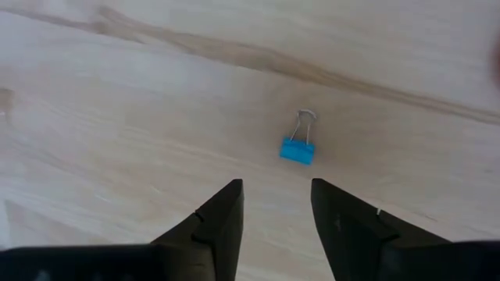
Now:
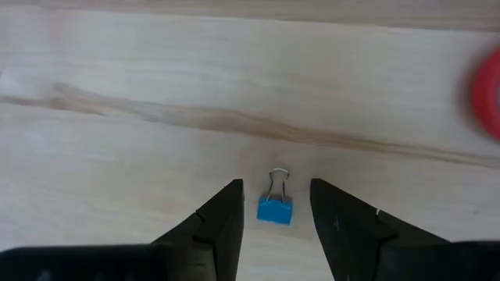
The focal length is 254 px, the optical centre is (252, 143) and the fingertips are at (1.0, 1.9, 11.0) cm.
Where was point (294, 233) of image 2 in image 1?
[313, 175]
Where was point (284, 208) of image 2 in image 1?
[307, 149]
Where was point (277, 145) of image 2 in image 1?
[308, 88]
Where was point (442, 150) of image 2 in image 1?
[466, 107]
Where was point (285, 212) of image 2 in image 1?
[307, 153]
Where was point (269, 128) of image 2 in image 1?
[303, 70]
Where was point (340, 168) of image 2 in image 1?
[365, 116]
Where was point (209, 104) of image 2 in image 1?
[246, 41]
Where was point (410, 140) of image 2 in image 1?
[437, 95]
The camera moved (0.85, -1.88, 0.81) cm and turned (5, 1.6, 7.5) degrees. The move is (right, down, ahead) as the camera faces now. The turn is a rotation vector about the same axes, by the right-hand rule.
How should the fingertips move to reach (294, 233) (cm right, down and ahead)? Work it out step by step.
Match in image 1: (313, 175)
Lens distortion: small
Corrected for the turn = (313, 175) rotated by (-5, -1.6, -7.5) degrees = (311, 190)
Disparity in y = 190 - 233 = -43 px
Pixels from centre = 190 - 143 = 47 px
Depth = (focal length × move down - pixels from centre × move ahead) / disparity = (254 × (-1.88) - 47 × 0.81) / (-43) = (-477.52 - 38.07) / (-43) = -515.59 / (-43) = 12.0 cm
Right of the camera = (x - centre x) × depth / focal length = (294 - 252) × 12.0 / 254 = 2.0 cm
Down from the camera = (y - centre y) × depth / focal length = (233 - 143) × 12.0 / 254 = 4.3 cm
Offset = (right, down, depth) - fingertips = (2.0, 4.3, 12.0) - (1.0, 1.9, 11.0) = (1.0, 2.4, 1.0) cm
Would closing now pinch that exact spot? no
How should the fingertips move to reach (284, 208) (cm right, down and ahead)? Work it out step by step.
Match in image 1: (307, 149)
Lens distortion: small
Corrected for the turn = (307, 149) rotated by (-5, -1.6, -7.5) degrees = (302, 164)
Disparity in y = 164 - 208 = -44 px
Pixels from centre = 164 - 143 = 21 px
Depth = (focal length × move down - pixels from centre × move ahead) / disparity = (254 × (-1.88) - 21 × 0.81) / (-44) = (-477.52 - 17.01) / (-44) = -494.53 / (-44) = 11.2 cm
Right of the camera = (x - centre x) × depth / focal length = (284 - 252) × 11.2 / 254 = 1.4 cm
Down from the camera = (y - centre y) × depth / focal length = (208 - 143) × 11.2 / 254 = 2.9 cm
Offset = (right, down, depth) - fingertips = (1.4, 2.9, 11.2) - (1.0, 1.9, 11.0) = (0.4, 1.0, 0.2) cm
Would closing now pinch that exact spot? maybe
